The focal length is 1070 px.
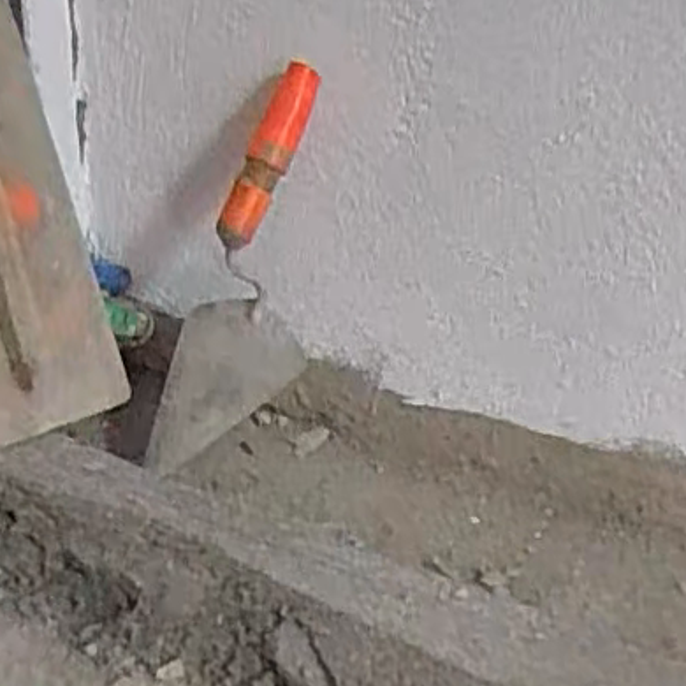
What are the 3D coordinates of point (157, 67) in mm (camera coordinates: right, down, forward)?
(-140, -207, 803)

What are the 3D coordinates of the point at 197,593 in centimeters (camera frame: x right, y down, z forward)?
(-9.1, 15.8, 66.6)

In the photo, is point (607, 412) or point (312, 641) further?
point (607, 412)

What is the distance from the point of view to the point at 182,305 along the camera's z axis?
913 mm

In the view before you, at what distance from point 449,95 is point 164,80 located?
225 mm

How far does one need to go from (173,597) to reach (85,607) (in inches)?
2.63

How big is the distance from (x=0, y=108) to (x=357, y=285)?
0.300m

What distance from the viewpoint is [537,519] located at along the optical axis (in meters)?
0.837

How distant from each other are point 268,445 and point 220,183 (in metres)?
0.221

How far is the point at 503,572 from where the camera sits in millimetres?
771

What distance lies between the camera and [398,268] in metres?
0.834

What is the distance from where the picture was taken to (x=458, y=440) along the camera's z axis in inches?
33.85

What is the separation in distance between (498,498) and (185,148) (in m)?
0.371

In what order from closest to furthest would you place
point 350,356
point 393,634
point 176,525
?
point 393,634 < point 176,525 < point 350,356

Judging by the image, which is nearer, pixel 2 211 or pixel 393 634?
pixel 393 634

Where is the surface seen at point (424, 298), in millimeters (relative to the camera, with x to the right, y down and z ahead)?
(63, -35, 837)

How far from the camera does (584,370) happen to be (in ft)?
2.648

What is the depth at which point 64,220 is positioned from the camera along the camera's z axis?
77.3 centimetres

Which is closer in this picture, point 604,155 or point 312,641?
point 312,641

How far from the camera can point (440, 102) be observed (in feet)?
2.429

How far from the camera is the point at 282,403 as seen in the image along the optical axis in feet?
2.939

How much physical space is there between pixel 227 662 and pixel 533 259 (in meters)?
0.360

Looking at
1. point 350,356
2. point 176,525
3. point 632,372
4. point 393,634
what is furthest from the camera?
point 350,356
